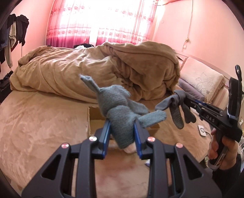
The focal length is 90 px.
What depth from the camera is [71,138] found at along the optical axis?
26.2 cm

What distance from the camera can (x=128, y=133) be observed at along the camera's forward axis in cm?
10.6

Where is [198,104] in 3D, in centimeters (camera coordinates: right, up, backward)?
(17.8, -1.4, -16.2)

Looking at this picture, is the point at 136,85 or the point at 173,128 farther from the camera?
the point at 136,85

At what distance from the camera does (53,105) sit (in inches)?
14.24

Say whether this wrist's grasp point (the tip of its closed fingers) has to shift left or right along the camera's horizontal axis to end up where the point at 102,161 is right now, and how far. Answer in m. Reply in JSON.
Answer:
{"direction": "left", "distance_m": 0.057}

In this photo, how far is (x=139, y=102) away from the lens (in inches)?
22.26

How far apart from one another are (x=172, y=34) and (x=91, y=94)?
8.035ft

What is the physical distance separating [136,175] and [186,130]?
0.39m

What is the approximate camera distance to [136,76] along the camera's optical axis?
48.3cm

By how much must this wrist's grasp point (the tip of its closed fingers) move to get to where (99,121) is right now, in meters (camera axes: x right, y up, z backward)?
(-0.088, -0.057, -0.223)

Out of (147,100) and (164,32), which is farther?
(164,32)

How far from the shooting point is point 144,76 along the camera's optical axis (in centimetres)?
44.5

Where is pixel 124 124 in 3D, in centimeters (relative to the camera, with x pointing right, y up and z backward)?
(0.3, -3.1, -11.0)

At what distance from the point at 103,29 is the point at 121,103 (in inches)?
107.05

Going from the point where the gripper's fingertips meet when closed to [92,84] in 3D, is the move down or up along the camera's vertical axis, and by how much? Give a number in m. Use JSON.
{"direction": "up", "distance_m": 0.054}

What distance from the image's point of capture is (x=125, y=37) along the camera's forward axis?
7.474ft

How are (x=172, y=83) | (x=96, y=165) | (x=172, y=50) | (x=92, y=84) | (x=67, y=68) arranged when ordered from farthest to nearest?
(x=172, y=83), (x=67, y=68), (x=172, y=50), (x=96, y=165), (x=92, y=84)

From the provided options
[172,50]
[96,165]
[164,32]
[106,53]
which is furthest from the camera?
[164,32]

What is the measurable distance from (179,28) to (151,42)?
215.2 cm

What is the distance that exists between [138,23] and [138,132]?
3072 mm

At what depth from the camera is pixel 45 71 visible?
0.37 metres

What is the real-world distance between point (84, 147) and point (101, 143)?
0.02 meters

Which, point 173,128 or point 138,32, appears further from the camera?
point 138,32

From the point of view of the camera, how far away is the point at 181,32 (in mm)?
1394

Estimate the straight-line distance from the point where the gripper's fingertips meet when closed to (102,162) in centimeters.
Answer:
19.5

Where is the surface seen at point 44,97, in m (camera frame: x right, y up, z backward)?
(-0.417, 0.003, -0.379)
